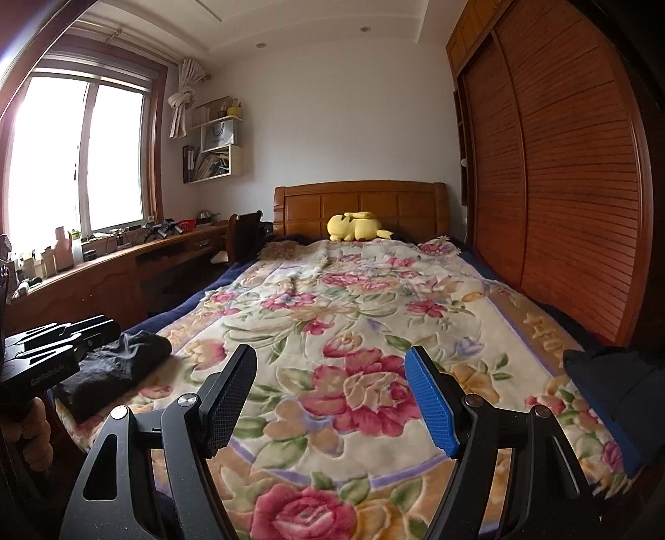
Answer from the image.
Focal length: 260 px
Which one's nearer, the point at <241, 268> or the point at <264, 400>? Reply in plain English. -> Of the point at <241, 268> and the point at <264, 400>, nearest the camera position is the point at <264, 400>.
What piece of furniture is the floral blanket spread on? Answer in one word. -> Bed
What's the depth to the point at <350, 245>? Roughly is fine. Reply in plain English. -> The camera is separated from the point at <350, 245> by 162 centimeters.
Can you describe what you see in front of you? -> I see a bedroom with a large bed under a floral blanket, a wooden wardrobe on the right, a long desk below a bright window on the left, and black gripper fingers in the foreground.
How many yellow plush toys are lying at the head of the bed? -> There is one yellow plush toy at the head of the bed.
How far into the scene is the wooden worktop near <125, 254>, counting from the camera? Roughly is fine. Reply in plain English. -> From the lens, the wooden worktop near <125, 254> is about 98 centimeters away.
